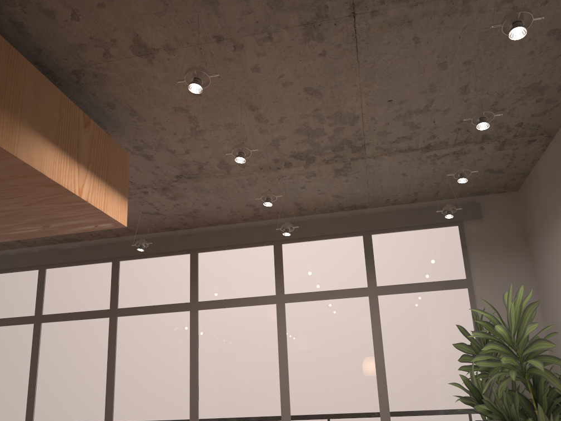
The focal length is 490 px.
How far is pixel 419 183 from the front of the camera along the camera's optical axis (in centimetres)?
500

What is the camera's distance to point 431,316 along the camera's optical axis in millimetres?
5029

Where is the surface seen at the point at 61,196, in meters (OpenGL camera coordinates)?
(-1.32, 0.08, -2.97)

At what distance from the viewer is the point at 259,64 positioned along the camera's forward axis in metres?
3.16

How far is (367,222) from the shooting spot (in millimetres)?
5474

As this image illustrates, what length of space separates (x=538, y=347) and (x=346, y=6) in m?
2.43

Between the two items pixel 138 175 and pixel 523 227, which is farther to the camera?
pixel 523 227

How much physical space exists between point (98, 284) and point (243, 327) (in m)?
1.95

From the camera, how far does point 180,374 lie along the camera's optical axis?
534cm

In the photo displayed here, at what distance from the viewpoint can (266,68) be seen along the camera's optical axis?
3.20 m

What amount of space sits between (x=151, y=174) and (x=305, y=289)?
2.08 metres

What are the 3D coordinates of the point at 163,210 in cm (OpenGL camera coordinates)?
(-127, -1, -536)

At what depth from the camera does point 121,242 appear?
602cm

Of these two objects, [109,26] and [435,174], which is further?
[435,174]

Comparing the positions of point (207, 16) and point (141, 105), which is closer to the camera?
point (207, 16)

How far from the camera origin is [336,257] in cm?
546

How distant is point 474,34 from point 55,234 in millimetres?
3090

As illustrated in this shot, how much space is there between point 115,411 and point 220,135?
3475 millimetres

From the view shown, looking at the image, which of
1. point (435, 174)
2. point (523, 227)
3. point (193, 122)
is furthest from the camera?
point (523, 227)

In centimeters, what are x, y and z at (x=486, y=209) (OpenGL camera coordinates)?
(222, 1, -532)

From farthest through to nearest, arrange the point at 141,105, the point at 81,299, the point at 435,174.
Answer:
the point at 81,299
the point at 435,174
the point at 141,105

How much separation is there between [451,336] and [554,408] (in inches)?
47.8

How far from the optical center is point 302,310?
5321 mm
